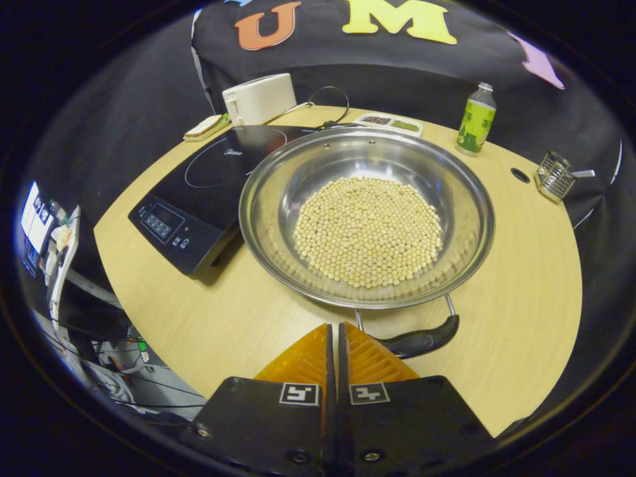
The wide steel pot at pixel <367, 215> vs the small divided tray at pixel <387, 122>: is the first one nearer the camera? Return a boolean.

True

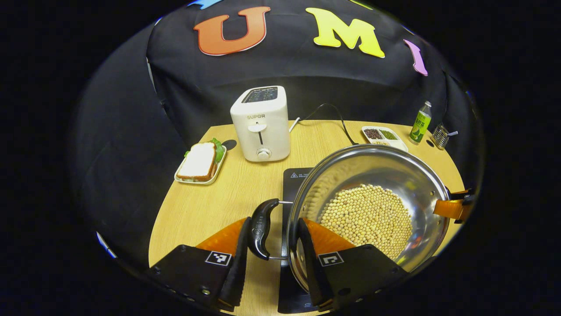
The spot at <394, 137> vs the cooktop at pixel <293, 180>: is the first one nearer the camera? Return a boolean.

False

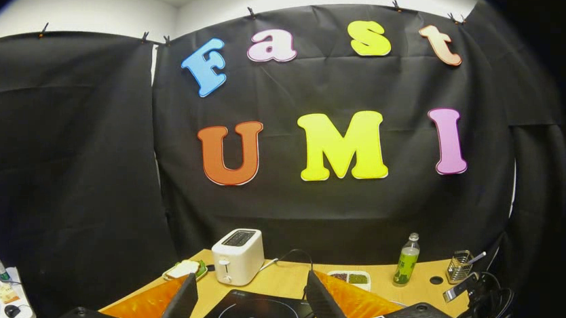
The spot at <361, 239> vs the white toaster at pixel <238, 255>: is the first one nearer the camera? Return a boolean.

False

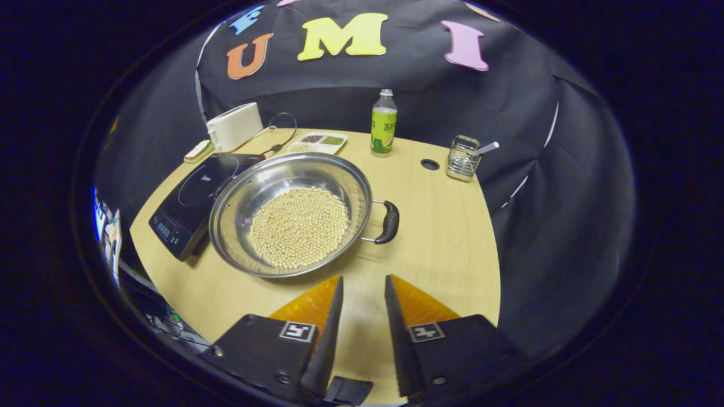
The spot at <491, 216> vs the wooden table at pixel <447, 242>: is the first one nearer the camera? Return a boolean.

False

